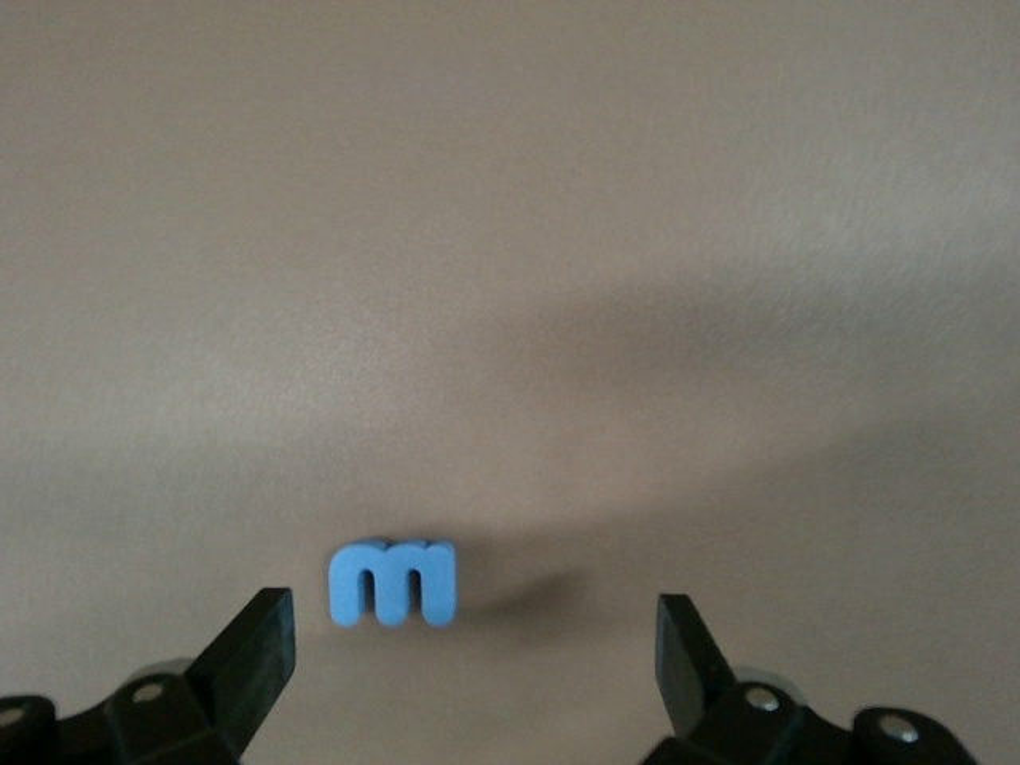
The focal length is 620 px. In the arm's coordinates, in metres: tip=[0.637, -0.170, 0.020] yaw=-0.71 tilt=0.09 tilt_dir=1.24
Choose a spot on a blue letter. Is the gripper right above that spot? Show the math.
Blue letter: pixel (391, 564)
Spot straight below the gripper: (484, 591)
Offset right in the picture ~ -0.027 m
Offset up in the picture ~ 0.011 m
Picture right, in the arm's axes = (cos(yaw), sin(yaw)) = (cos(-0.71), sin(-0.71)) = (0.758, -0.652)
Picture up, in the arm's axes = (-sin(yaw), cos(yaw)) = (0.652, 0.758)
Move = offset right * picture right + offset up * picture up = -0.027 * (0.758, -0.652) + 0.011 * (0.652, 0.758) = (-0.013, 0.026) m
New position = tip + move = (0.637, -0.170) + (-0.013, 0.026) = (0.624, -0.144) m
Distance to move = sqrt((-0.013)**2 + 0.026**2) = 0.029 m
Lined up (within 0.02 m)? 0.029 >= 0.02, so no
